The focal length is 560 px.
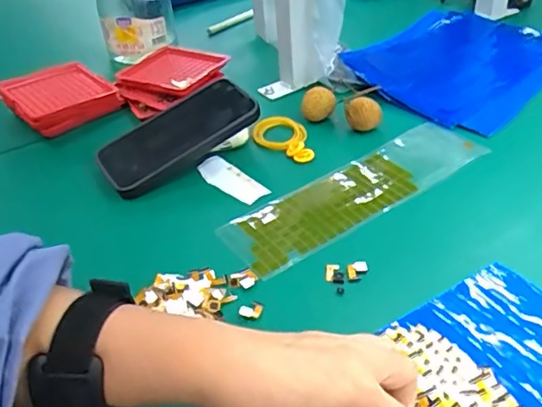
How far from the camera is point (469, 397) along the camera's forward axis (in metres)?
0.344

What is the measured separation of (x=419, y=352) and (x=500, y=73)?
442 millimetres

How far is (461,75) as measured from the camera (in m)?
0.681

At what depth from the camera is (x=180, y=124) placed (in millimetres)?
560

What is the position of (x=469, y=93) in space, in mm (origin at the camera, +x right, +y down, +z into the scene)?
(228, -126, 642)

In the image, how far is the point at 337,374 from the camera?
27.5cm

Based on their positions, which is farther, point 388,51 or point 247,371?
point 388,51

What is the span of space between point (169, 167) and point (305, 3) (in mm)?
247

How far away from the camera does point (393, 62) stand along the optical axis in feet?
2.250

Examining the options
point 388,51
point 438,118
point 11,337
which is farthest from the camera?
point 388,51

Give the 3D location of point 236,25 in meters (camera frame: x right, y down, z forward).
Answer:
(-0.051, -0.259, 0.813)

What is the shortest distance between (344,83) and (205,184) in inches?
8.87

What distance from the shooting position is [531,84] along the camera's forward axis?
0.658 m

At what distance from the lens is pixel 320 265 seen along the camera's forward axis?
1.446ft

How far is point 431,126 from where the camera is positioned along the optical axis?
1.923 feet

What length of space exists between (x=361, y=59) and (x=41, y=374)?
1.718 ft

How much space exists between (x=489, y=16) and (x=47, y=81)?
597 millimetres

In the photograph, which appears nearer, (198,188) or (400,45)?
(198,188)

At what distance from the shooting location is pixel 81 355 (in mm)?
275

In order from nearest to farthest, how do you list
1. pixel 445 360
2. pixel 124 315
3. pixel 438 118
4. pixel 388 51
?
pixel 124 315
pixel 445 360
pixel 438 118
pixel 388 51

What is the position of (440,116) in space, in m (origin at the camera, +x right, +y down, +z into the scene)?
(0.182, -0.093, 0.603)

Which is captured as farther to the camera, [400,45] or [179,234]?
[400,45]

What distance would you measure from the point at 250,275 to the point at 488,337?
176 millimetres
